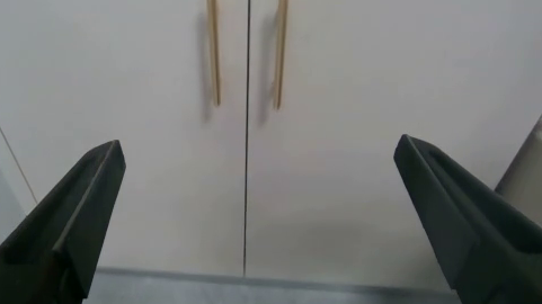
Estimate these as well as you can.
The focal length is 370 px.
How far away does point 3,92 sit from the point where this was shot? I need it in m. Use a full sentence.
The depth of point 3,92 is 0.49 m.
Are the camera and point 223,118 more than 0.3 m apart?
Yes.
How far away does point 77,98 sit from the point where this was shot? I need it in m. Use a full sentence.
Point 77,98 appears at a camera distance of 0.51 m.
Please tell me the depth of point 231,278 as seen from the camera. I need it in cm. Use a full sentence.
Seen from the camera, point 231,278 lies at a depth of 93 cm.
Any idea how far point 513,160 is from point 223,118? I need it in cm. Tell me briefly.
Straight-line distance, point 513,160 to point 223,118: 47 cm.
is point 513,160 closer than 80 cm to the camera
Yes.
